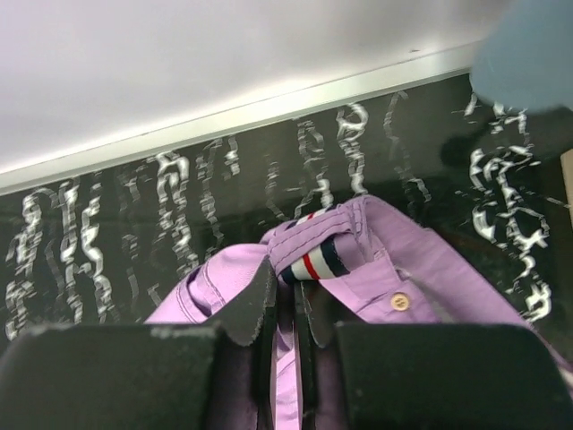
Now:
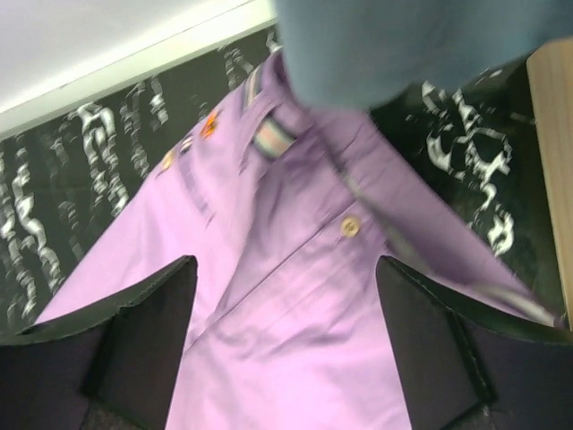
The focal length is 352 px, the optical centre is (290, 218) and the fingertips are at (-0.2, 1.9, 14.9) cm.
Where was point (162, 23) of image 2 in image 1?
[248, 94]
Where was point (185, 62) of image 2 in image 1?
[262, 126]
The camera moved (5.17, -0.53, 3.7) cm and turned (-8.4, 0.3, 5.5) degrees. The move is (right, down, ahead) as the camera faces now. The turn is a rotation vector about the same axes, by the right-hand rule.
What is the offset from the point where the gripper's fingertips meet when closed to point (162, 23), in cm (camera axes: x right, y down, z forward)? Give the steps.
Same point in image 1: (248, 94)
Lens distortion: small
Corrected for the turn = (248, 94) rotated by (8.4, -0.3, -5.5) degrees = (228, 37)
Shift in x = 228 - 162 = 66 px
Pixels from centre = 228 - 290 = -62 px
Depth = (focal length * move right - pixels from centre * move ahead) / shift = (352 * 5.17 - (-62) * 3.7) / 66 = (1819.84 - (-229.4)) / 66 = 2049.24 / 66 = 31.0 cm
Right of the camera: about -11.4 cm
Down from the camera: about -17.4 cm
Offset = (right, down, depth) - fingertips = (-11.4, -17.4, 31.0) - (-0.2, 1.9, 14.9) = (-11.2, -19.3, 16.1) cm
Is that point where the fingertips would close? no
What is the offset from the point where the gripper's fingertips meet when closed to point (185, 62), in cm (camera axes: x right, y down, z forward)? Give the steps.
Same point in image 1: (262, 126)
Lens distortion: small
Corrected for the turn = (262, 126) rotated by (8.4, -0.3, -5.5) degrees = (247, 72)
Shift in x = 247 - 185 = 62 px
Pixels from centre = 247 - 290 = -43 px
Depth = (focal length * move right - pixels from centre * move ahead) / shift = (352 * 5.17 - (-43) * 3.7) / 62 = (1819.84 - (-159.1)) / 62 = 1978.94 / 62 = 31.9 cm
Right of the camera: about -9.5 cm
Down from the camera: about -14.3 cm
Offset = (right, down, depth) - fingertips = (-9.5, -14.3, 31.9) - (-0.2, 1.9, 14.9) = (-9.3, -16.2, 17.0) cm
Is that point where the fingertips would close? no
